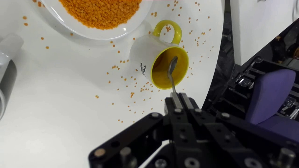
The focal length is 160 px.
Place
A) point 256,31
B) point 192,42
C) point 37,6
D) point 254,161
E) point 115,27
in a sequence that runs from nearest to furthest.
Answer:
point 254,161 < point 37,6 < point 115,27 < point 192,42 < point 256,31

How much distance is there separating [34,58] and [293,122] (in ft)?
5.822

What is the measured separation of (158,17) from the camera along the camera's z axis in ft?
1.087

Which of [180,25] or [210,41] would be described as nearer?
[180,25]

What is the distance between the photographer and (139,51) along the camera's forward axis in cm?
30.6

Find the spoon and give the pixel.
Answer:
(173, 65)

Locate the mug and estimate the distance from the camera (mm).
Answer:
[148,52], 279 mm

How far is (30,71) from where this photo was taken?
0.262 meters

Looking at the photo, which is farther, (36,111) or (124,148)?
(36,111)

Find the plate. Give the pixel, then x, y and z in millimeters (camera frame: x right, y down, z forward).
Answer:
[103,35], at (-77, -85, 279)

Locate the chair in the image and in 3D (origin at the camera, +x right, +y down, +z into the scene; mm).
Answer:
[272,98], at (968, 111, 1235)

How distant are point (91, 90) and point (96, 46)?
0.093m

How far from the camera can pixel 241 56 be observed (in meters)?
0.497

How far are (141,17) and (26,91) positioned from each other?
0.780 feet

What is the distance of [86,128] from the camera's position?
1.193 feet

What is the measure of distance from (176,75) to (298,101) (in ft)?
5.816

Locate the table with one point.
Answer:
(58,133)

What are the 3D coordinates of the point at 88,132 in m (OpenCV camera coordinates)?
(-0.136, 0.113, 0.372)

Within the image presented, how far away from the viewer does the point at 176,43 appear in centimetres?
27.4

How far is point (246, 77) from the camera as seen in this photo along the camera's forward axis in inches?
73.58

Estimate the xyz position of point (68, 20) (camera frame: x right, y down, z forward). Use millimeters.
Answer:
(-120, -97, 245)

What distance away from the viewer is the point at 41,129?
31.3 cm
